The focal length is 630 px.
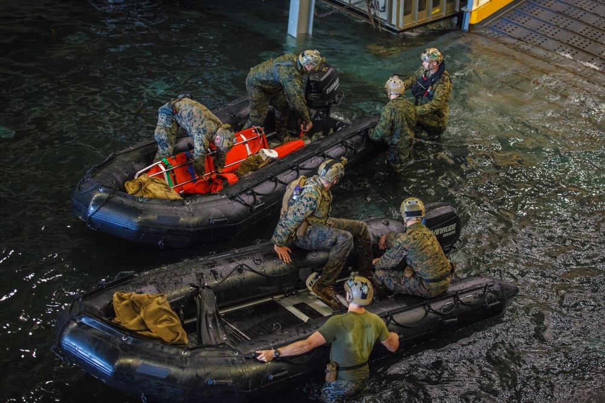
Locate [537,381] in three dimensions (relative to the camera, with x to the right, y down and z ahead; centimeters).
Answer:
(197, 151, 529)

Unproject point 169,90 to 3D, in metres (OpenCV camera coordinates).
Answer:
(-1.95, -1.62, 9.20)

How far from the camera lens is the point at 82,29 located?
10711mm

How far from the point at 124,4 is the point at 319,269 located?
26.7ft

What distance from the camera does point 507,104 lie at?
9578 millimetres

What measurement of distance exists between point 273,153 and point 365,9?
603cm

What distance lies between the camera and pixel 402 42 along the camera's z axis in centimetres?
1141

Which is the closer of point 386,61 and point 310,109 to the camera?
point 310,109

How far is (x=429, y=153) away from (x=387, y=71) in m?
2.54

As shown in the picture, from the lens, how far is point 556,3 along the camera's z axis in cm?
1177

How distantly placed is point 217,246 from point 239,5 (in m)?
7.20

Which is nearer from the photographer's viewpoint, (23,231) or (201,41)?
(23,231)

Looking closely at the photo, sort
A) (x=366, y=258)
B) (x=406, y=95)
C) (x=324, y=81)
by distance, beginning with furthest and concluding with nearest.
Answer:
(x=406, y=95), (x=324, y=81), (x=366, y=258)

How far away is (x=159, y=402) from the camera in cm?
471

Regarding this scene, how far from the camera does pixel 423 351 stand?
5.52 meters

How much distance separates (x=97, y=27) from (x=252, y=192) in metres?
6.03

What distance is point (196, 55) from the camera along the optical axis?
33.6 feet

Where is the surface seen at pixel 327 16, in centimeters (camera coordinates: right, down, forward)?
(48, -360, 1224)

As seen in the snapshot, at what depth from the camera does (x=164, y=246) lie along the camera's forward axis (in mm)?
6152

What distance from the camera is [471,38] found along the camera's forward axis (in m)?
11.5

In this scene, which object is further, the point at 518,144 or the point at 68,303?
the point at 518,144

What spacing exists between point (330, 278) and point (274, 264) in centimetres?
50

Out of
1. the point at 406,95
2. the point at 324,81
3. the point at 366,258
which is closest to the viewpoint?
the point at 366,258
